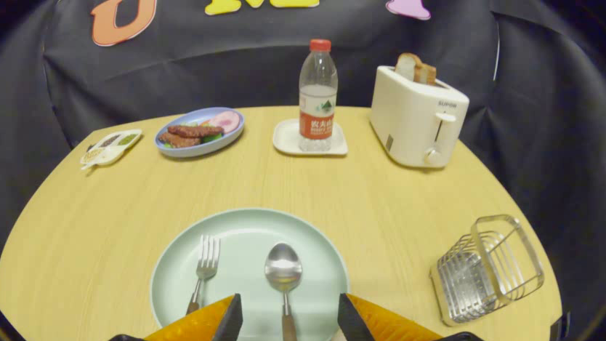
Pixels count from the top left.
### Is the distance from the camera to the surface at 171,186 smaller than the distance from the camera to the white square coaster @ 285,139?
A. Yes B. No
A

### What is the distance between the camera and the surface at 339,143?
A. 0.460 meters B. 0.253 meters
A

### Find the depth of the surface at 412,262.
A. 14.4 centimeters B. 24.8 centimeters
B

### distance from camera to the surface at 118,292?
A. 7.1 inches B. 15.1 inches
A

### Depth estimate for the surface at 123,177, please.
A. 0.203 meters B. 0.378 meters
B

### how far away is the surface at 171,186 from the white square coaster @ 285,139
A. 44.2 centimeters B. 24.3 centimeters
B

